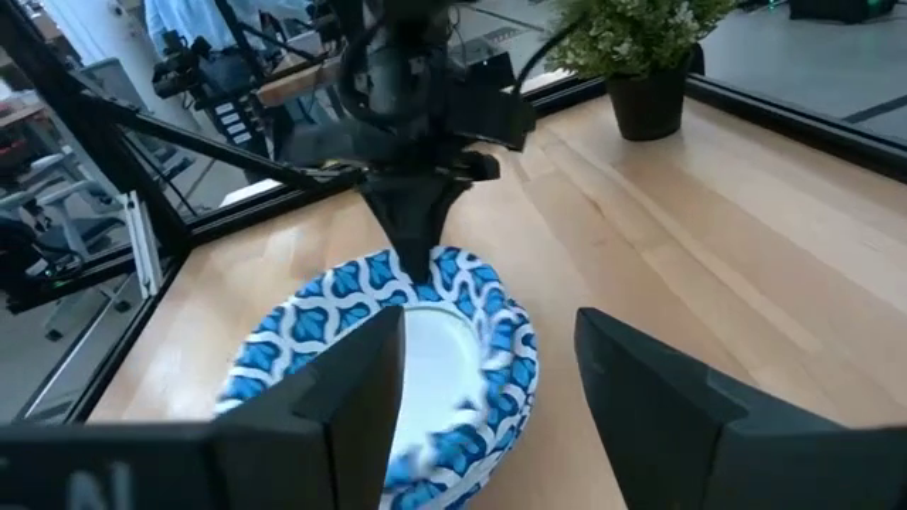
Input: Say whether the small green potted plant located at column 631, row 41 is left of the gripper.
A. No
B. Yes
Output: A.
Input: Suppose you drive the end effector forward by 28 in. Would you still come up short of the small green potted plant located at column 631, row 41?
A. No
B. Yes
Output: A.
